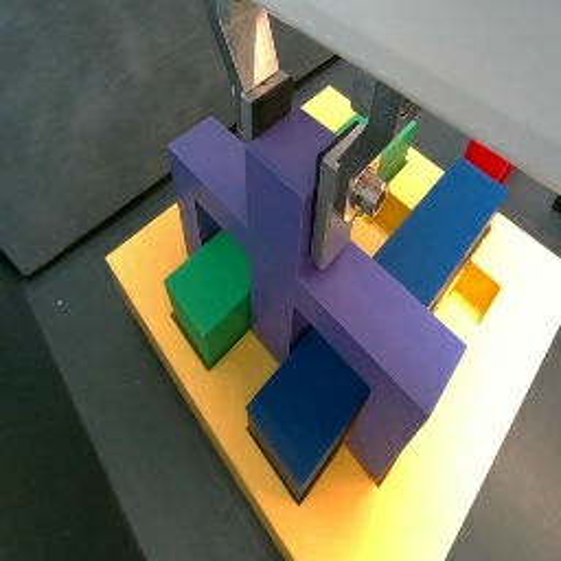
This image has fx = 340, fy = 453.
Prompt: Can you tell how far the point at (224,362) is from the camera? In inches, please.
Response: I'd estimate 7.9 inches.

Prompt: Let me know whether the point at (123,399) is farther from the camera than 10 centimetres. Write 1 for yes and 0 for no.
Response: 1

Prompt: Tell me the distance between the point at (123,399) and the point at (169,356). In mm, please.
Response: The distance is about 69 millimetres.

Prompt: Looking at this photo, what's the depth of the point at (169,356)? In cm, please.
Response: Somewhere near 20.3 centimetres.

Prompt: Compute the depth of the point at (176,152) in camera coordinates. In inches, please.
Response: Roughly 7.1 inches from the viewpoint.

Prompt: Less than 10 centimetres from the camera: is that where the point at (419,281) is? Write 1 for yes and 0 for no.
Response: 0

